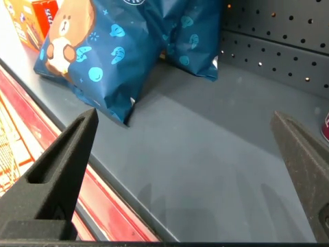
Tell me which of point x=274, y=62 and point x=249, y=137 sits nearer to the lens. Format: JSON Answer: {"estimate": "point x=249, y=137"}
I want to know how far point x=28, y=195 is from the camera. Give it in mm. Format: JSON Answer: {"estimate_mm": 71}
In this picture, how far from the camera is point x=68, y=104, in mm? Format: JSON Answer: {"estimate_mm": 294}
Is point x=201, y=113 farther from the camera than point x=217, y=178? Format: JSON Answer: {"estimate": true}
Point x=214, y=84 is how far from point x=274, y=62, in mm? Format: JSON Answer: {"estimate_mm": 92}
i need the depth for point x=214, y=84
Give it in mm. Format: JSON Answer: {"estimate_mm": 324}
Say how far point x=68, y=104 is from point x=201, y=113. Give it in mm. Format: JSON Answer: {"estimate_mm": 172}
Next, the distance between point x=28, y=195 and point x=217, y=178. Give it in mm. Format: JSON Answer: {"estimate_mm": 158}
